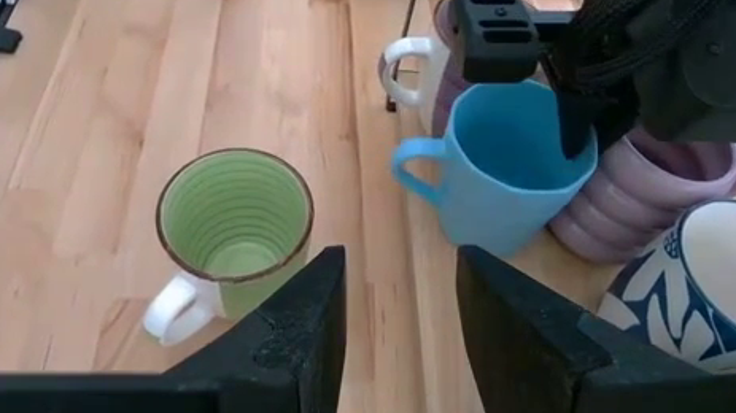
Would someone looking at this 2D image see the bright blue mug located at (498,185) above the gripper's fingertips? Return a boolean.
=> True.
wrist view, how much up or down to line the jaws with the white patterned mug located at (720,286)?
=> Roughly 87 mm down.
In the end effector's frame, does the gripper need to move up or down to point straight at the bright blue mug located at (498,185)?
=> To aim directly at the bright blue mug located at (498,185), the end effector must shift, in its own frame, down.
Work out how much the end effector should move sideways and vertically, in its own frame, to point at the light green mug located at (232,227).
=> The in-plane displacement from the gripper axis to the light green mug located at (232,227) amounts to 100 mm to the left and 107 mm down.
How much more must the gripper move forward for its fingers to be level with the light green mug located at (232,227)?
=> The light green mug located at (232,227): 232 mm.
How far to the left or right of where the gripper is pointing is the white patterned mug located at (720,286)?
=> I'd say 173 mm to the right.
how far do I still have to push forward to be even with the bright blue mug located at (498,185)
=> The bright blue mug located at (498,185) is 178 mm ahead.
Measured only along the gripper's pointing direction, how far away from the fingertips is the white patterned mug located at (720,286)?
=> 126 mm forward.
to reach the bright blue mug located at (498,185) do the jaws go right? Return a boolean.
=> True
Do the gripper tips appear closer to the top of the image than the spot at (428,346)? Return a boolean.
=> True.
